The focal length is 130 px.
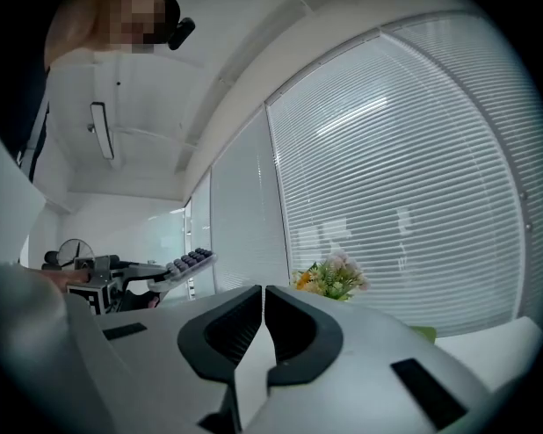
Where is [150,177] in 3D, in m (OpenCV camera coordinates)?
(-2.594, -0.847, 2.200)

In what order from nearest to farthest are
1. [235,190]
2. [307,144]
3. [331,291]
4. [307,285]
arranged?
[331,291] < [307,285] < [307,144] < [235,190]

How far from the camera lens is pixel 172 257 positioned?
86.26 inches

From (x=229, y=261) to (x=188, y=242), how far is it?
1849 mm

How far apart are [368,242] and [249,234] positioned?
704 mm

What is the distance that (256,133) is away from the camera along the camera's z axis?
0.930m

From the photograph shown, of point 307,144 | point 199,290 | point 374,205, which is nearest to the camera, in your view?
point 374,205

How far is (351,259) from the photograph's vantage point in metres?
0.354

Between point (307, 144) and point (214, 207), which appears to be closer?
point (307, 144)

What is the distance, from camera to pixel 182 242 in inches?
94.47

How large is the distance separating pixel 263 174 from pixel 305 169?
12.31 inches

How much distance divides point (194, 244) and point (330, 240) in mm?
1942

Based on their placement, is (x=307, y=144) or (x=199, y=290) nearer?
(x=307, y=144)

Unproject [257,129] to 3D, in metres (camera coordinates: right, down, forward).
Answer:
(-0.111, -0.686, 0.928)

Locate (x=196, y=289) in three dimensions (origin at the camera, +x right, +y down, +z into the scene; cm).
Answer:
(-119.0, 115.4, 178.5)

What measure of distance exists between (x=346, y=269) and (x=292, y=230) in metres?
0.361

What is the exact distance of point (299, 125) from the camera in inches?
25.86

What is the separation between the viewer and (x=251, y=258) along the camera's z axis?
2.903 feet

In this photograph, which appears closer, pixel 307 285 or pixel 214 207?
pixel 307 285

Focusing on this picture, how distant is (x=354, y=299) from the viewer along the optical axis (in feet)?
1.433

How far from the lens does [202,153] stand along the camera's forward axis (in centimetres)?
179.4

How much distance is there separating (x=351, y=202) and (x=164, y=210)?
310.0 centimetres

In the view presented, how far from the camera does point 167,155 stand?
2.146 metres
